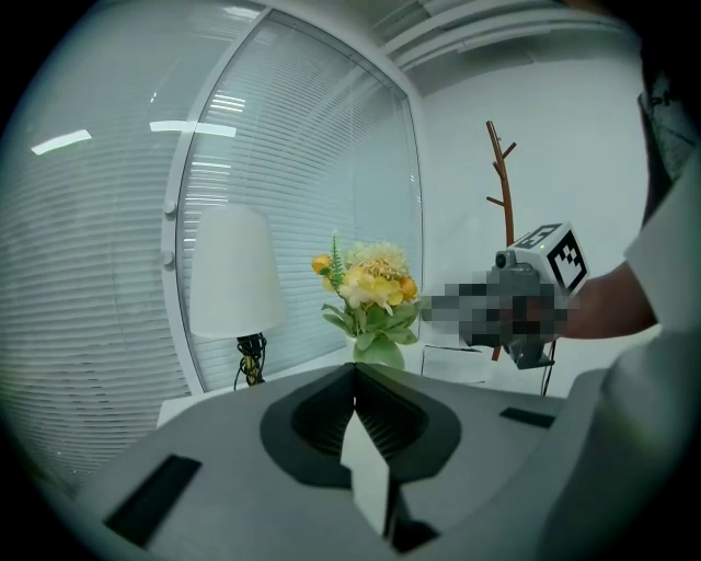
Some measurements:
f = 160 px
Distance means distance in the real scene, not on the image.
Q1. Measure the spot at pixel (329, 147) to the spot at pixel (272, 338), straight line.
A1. 24.6in.

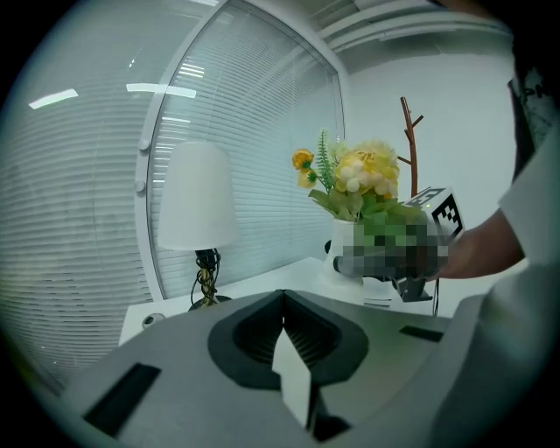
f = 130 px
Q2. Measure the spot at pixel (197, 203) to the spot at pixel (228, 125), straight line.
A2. 14.0in.

